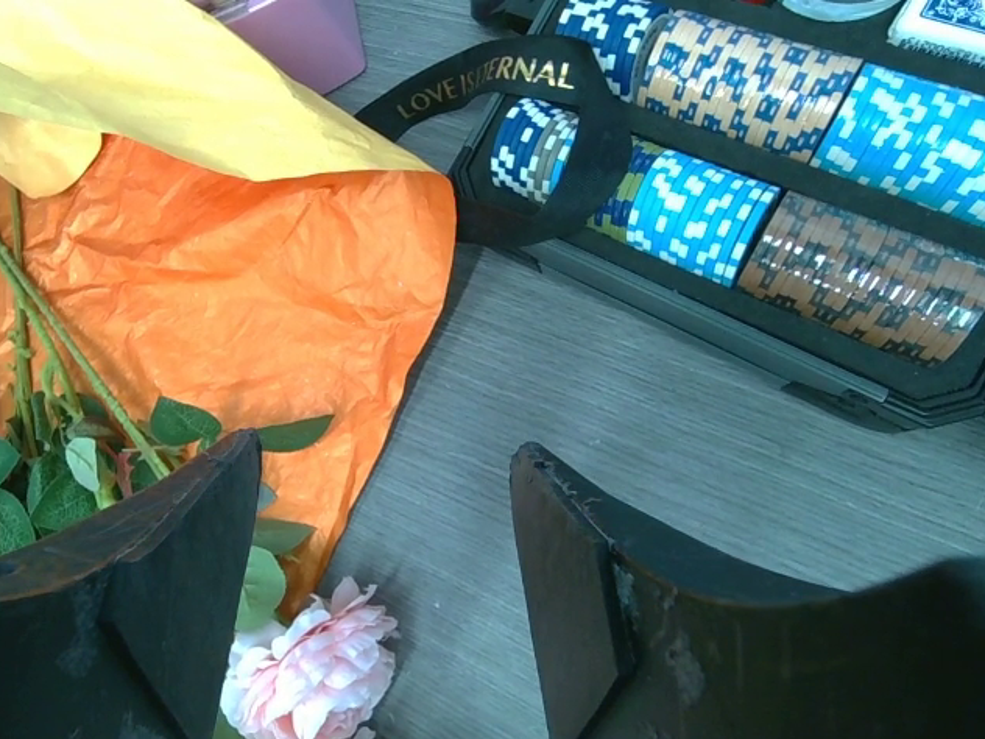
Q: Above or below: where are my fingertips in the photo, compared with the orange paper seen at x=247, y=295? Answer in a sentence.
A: The fingertips appear below the orange paper seen at x=247, y=295 in the photo.
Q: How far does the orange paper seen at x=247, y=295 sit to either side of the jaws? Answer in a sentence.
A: The side offset from the fingertips to the orange paper seen at x=247, y=295 works out to 7.7 centimeters left.
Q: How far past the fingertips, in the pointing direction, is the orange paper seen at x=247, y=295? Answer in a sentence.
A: Depth-wise, along the approach, the orange paper seen at x=247, y=295 lies in front of the fingers by 18.0 centimeters.
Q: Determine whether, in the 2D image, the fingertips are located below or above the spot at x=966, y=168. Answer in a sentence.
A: In the 2D image, the fingertips are below the spot at x=966, y=168.
